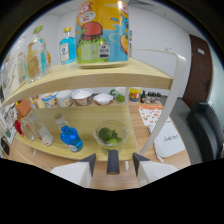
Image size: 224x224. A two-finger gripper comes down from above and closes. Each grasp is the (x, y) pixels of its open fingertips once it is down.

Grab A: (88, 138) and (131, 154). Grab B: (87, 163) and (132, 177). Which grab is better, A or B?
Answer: A

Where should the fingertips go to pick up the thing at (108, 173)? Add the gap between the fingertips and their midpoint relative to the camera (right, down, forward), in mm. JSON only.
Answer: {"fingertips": [[90, 145], [131, 138]], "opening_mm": 80, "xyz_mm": [0, 55, 156]}

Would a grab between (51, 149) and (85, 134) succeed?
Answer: No

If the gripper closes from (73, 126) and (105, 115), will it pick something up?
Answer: No

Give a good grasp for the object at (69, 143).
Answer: [[55, 141], [76, 118]]

